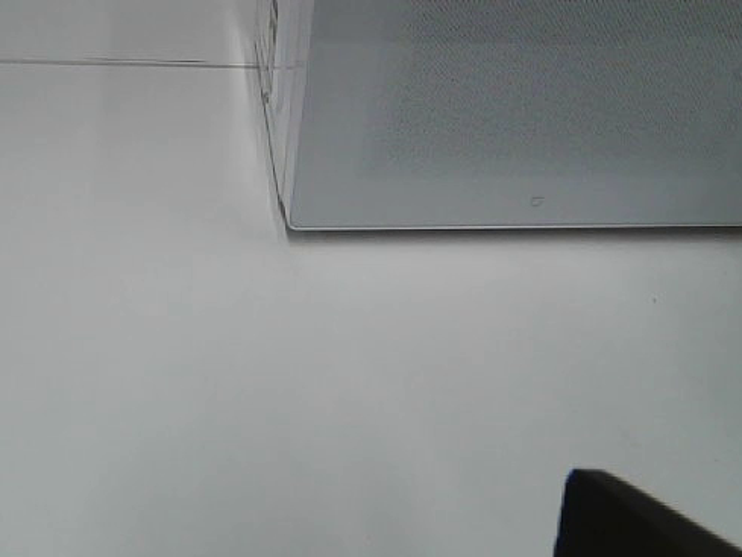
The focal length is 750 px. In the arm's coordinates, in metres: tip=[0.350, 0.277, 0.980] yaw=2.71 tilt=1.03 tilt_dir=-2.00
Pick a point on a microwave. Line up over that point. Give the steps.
Microwave: at (419, 113)
Where the gripper would land: below the image
Offset right in the image ≈ 0.102 m
Offset up in the image ≈ 0.347 m
Image right, in the arm's axes = (cos(yaw), sin(yaw)) = (cos(2.71), sin(2.71)) = (-0.908, 0.418)
Image up, in the arm's axes = (-sin(yaw), cos(yaw)) = (-0.418, -0.908)
Move = offset right * image right + offset up * image up = 0.102 * (-0.908, 0.418) + 0.347 * (-0.418, -0.908) = (-0.238, -0.272) m
Target = tip + move = (0.350, 0.277) + (-0.238, -0.272) = (0.112, 0.005) m
Distance to move = sqrt((-0.238)^2 + (-0.272)^2) = 0.361 m
Lined up to begin with (within 0.02 m)? 0.361 >= 0.02, so no
